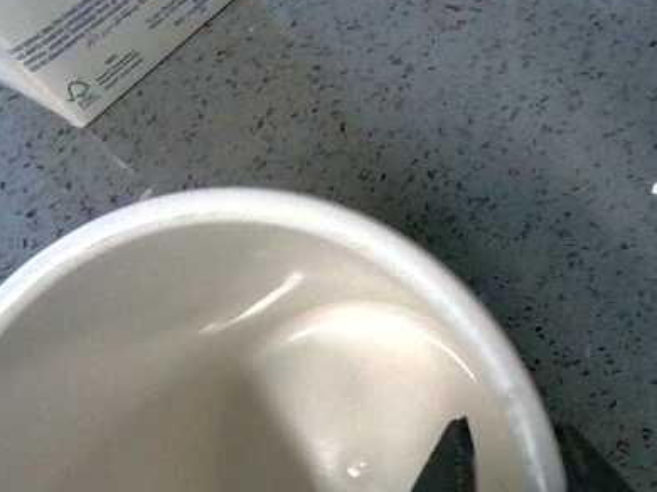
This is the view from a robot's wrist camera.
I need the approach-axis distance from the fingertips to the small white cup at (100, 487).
0.5 inches
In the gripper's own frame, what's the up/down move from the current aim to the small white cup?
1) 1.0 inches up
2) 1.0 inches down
2
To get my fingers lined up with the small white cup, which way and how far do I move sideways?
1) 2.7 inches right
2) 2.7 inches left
2
